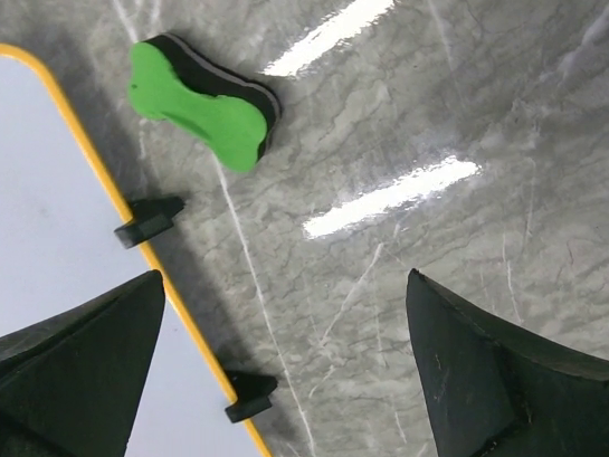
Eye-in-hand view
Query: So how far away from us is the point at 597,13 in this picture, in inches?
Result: 5.5in
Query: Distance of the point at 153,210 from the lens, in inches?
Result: 9.8in
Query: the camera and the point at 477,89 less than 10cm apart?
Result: No
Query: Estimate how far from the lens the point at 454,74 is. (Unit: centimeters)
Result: 16.6cm
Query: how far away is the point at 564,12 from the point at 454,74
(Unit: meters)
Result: 0.039m
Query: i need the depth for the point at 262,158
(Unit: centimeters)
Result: 22.2cm
